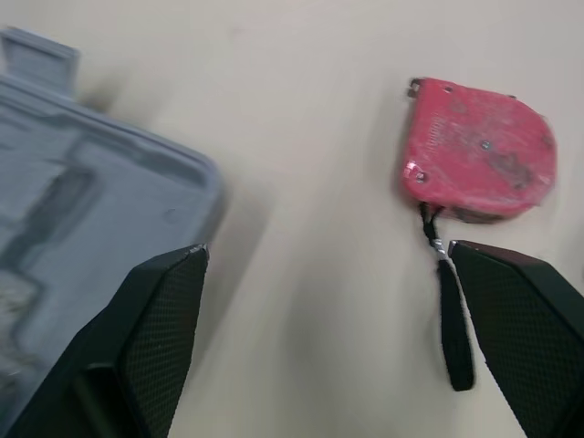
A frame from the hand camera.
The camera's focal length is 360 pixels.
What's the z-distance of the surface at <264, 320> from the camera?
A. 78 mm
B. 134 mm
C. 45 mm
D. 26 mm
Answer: B.
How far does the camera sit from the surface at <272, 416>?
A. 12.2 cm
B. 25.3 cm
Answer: A.
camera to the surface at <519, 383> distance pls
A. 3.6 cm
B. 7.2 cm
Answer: B.
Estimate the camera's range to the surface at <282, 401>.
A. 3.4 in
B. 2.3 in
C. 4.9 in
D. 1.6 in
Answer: C.
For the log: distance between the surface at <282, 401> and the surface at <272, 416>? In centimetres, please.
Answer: 0.6 cm
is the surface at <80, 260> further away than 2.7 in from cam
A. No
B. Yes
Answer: B.
